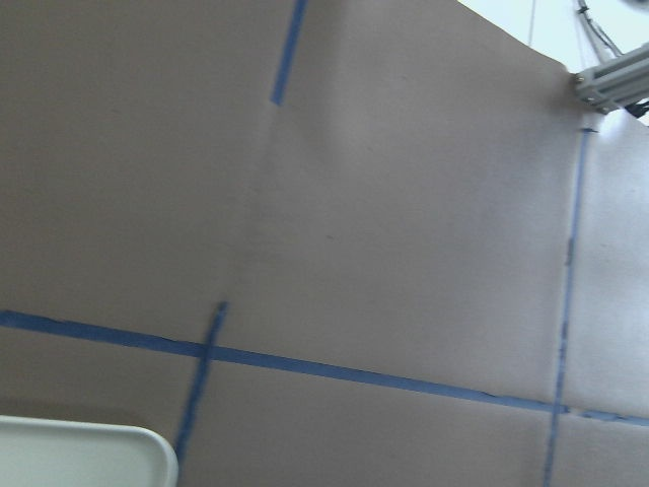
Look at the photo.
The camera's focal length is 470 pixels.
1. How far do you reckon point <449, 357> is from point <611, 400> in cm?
24.6 cm
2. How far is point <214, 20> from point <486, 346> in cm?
38.2 cm
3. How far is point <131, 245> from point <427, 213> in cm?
26.3 cm
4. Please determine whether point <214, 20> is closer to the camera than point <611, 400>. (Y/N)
Y
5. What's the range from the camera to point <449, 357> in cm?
44.2 cm
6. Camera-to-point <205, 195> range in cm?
35.6 cm
